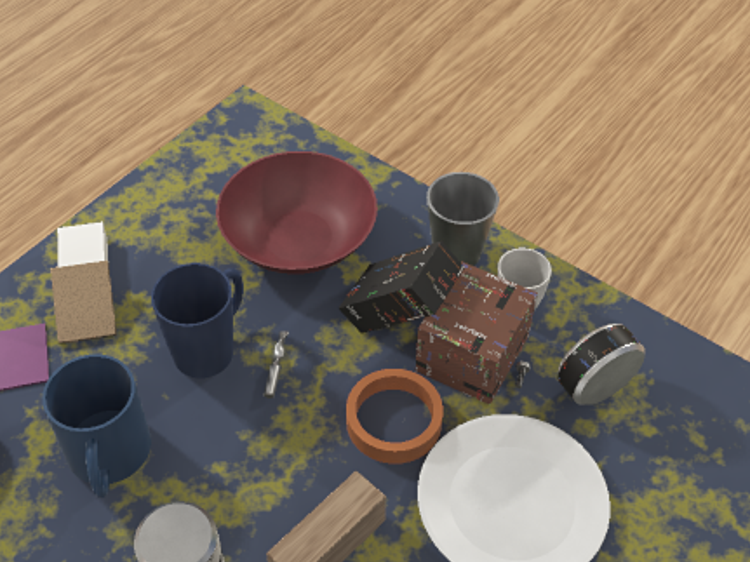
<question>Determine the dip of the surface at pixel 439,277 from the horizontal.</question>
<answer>44°</answer>
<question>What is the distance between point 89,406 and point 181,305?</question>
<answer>14 centimeters</answer>
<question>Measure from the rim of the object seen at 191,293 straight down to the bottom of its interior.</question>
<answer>9 centimeters</answer>
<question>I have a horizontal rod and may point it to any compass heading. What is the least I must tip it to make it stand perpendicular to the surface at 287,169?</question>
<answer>32°</answer>
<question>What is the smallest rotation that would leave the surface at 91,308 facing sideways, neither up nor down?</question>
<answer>65°</answer>
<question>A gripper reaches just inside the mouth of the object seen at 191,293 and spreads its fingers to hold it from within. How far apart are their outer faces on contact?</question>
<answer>7 centimeters</answer>
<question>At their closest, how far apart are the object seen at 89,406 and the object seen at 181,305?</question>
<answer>6 centimeters</answer>
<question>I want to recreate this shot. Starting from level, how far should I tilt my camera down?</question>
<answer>51°</answer>
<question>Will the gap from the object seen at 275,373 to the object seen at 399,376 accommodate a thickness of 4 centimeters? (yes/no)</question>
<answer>Yes</answer>
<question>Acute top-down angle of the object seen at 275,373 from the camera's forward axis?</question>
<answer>7°</answer>
